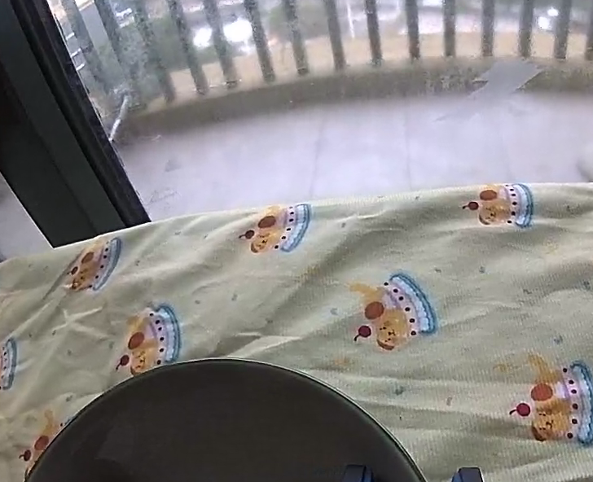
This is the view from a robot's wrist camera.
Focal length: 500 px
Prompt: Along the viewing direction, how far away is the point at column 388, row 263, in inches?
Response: 9.3

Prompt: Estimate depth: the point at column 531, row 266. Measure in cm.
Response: 21.6

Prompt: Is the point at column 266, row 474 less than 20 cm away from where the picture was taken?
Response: Yes.

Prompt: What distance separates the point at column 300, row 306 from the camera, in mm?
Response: 229

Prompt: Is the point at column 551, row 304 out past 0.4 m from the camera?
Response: No.

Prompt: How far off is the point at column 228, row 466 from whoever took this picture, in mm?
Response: 137

